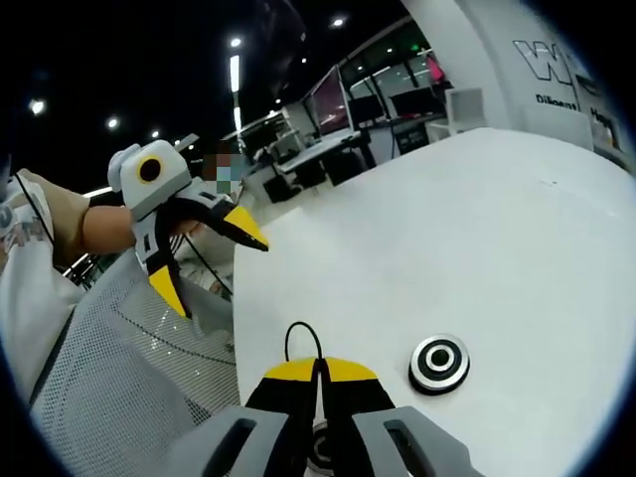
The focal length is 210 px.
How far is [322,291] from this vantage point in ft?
0.787

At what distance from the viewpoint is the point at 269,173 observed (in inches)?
134.26

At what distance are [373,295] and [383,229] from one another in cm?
12.6

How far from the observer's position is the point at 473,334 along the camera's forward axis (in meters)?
0.123

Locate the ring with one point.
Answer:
[301,342]

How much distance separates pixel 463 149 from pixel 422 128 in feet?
5.265

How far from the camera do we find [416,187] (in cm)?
36.5

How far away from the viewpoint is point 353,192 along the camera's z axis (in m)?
0.465

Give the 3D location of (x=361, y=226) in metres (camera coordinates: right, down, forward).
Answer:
(0.064, -0.041, 0.326)

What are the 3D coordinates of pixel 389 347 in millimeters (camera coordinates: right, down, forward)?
(55, 77, 151)

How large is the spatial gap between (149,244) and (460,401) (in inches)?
10.82

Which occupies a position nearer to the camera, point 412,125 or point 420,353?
point 420,353

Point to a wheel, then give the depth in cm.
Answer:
(441,363), 10.5 cm

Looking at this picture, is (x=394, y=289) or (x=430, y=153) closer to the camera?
(x=394, y=289)

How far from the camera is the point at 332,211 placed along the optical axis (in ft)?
1.382

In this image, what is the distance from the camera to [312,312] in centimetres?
21.9

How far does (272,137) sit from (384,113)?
6.097 ft

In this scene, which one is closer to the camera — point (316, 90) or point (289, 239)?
point (289, 239)

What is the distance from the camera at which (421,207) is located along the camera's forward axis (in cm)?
30.1
